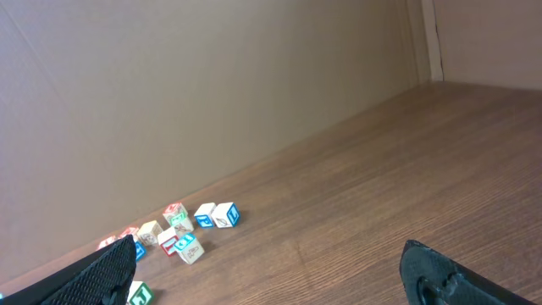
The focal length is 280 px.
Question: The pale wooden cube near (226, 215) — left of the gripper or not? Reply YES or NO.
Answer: YES.

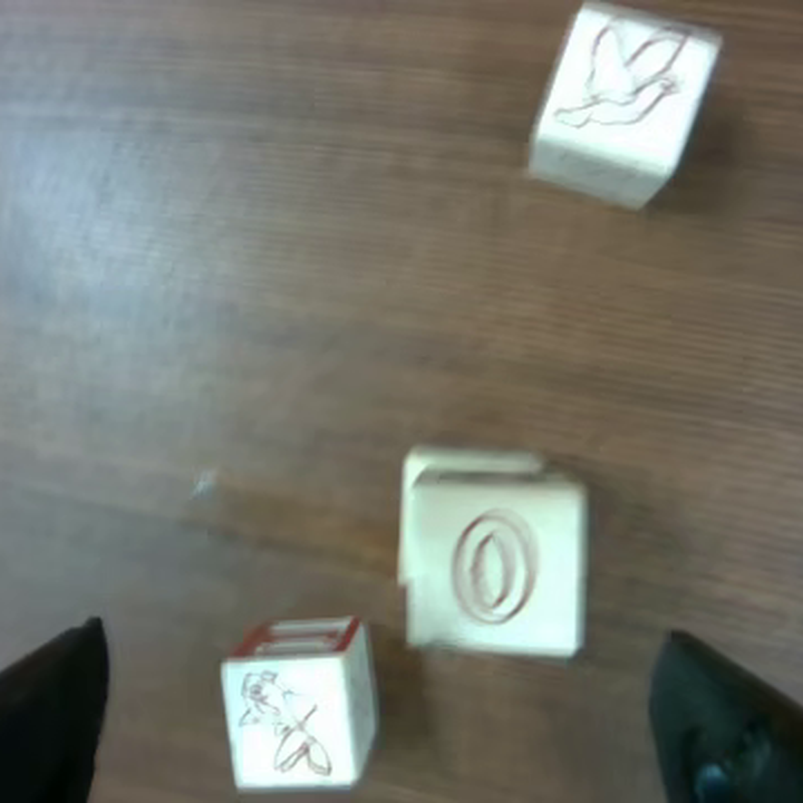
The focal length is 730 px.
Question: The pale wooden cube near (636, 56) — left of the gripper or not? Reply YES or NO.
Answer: NO.

